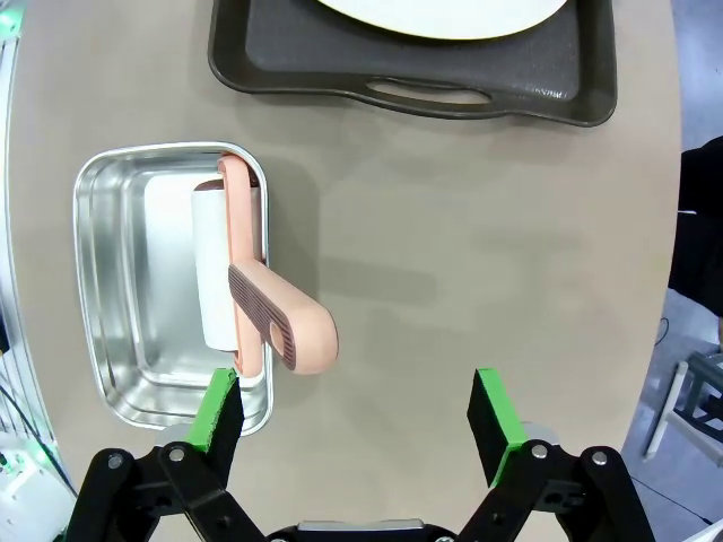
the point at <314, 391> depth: 0.306 m.
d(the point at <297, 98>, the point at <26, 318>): 0.298 m.
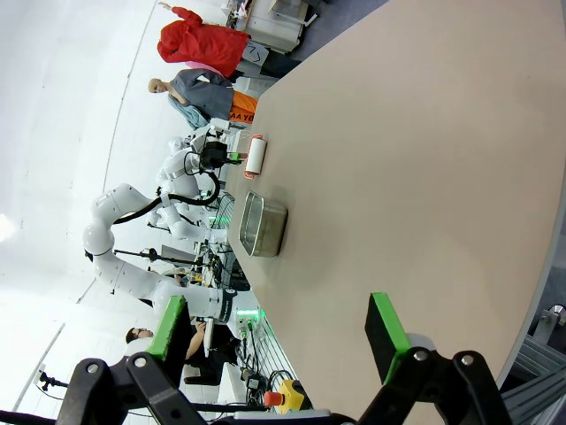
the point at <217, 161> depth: 1.056 m.
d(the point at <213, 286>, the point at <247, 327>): 1.332 m.
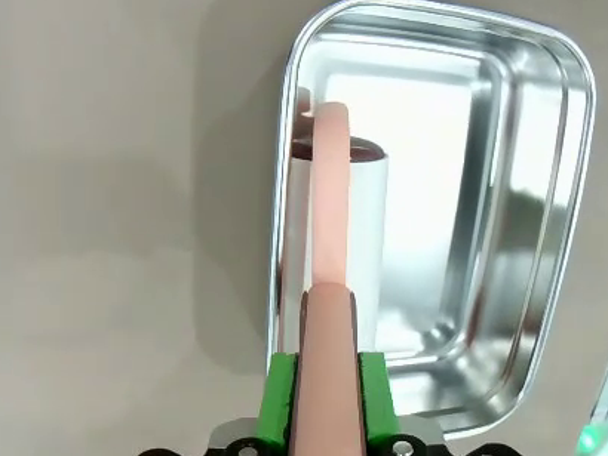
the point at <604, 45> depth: 0.247 m.
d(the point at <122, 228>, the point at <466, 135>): 0.164 m.
